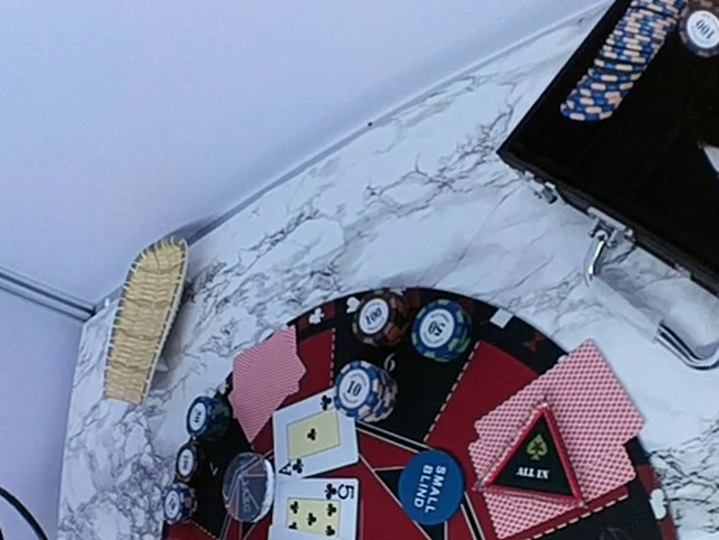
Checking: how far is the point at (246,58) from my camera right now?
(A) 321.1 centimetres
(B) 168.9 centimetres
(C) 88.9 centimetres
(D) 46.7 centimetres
(D)

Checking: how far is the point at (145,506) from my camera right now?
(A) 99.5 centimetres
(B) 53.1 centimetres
(B)

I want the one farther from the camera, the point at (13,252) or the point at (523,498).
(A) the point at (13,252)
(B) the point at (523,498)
(A)

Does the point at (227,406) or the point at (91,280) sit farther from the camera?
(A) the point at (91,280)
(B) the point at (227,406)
(A)

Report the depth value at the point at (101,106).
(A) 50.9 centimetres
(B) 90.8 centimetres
(A)

